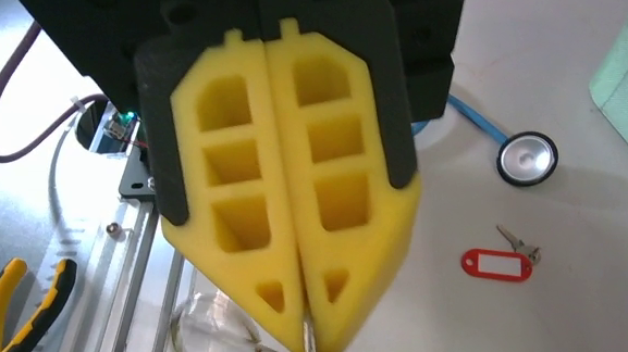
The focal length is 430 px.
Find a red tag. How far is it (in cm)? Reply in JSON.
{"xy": [509, 266], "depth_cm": 30.9}
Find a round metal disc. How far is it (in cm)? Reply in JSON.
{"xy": [528, 158], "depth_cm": 34.4}
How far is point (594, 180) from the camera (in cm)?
34.7
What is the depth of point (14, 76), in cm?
47.0
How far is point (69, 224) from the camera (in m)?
0.36
